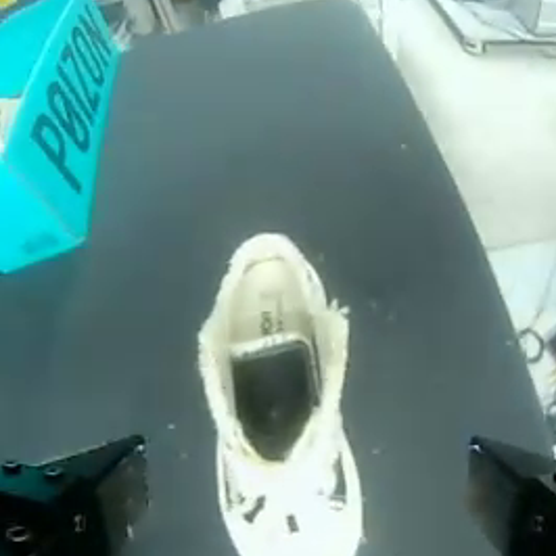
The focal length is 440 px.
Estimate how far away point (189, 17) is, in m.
1.257
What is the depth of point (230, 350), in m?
0.285
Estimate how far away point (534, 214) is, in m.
1.204
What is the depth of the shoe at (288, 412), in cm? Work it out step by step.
Actual size ≈ 7.3 cm
Opposite edges: (214, 418), (339, 408)
Size in pixels = √((339 − 214)² + (418 − 408)²) = 125 px
Distance = focal length × actual size ÷ size in pixels = 440 × 7.3 ÷ 125 = 25.7 cm
